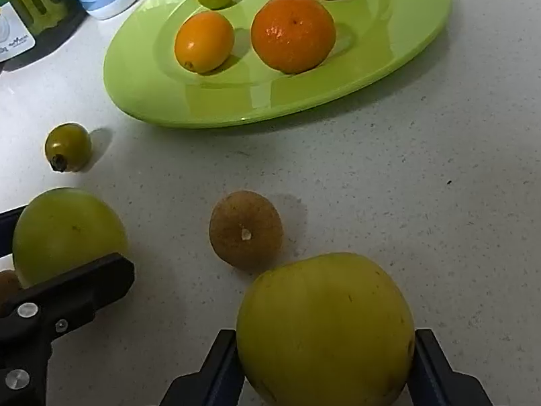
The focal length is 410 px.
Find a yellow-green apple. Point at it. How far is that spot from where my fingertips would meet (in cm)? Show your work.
Where the fingertips would meet: at (327, 341), depth ≈ 12.9 cm
Yellow-green apple: at (326, 337), depth ≈ 9.4 cm
Ahead = object depth - fingertip depth = 9.4 - 12.9 = -3.5 cm
Right of the fingertips ≈ -0.1 cm
Down from the fingertips ≈ -1.1 cm
Distance = √(ahead² + right² + down²) = √((-3.5)² + (-0.1)² + (-1.1)²) = 3.7 cm
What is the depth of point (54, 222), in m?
0.13
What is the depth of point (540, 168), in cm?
15.9
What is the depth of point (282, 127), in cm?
19.2
